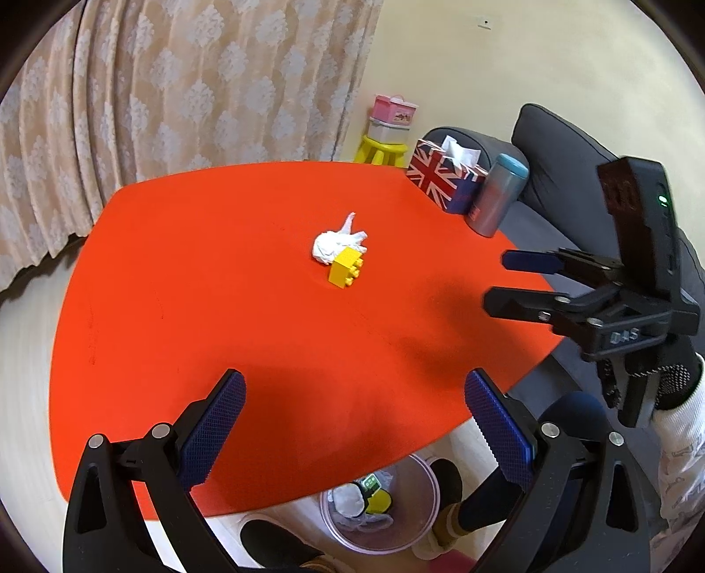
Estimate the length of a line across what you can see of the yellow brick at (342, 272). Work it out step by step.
True size ≈ 4.2 cm
Endpoints: (336, 285), (354, 249)
Apparent size = √((354 - 336)² + (285 - 249)²) = 40 px
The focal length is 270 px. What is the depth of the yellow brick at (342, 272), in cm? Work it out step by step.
Depth = focal length · true size / apparent size = 270 · 4.2 / 40 = 28.4 cm
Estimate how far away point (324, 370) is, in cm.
22.1
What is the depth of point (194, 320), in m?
0.219
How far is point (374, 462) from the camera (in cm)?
17.7
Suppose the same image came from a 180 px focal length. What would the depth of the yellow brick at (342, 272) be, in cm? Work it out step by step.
Depth = focal length · true size / apparent size = 180 · 4.2 / 40 = 18.9 cm
